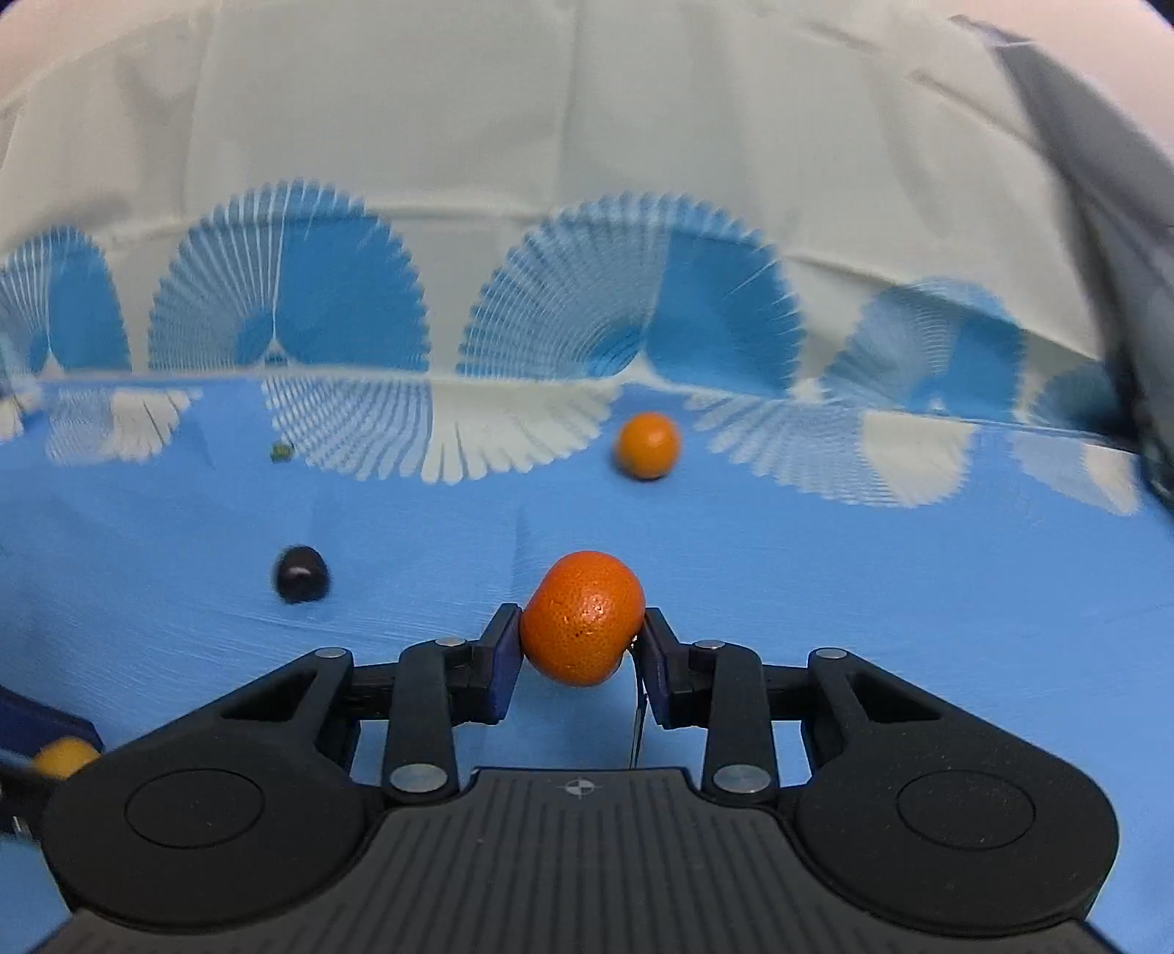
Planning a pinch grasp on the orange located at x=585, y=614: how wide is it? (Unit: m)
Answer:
0.025 m
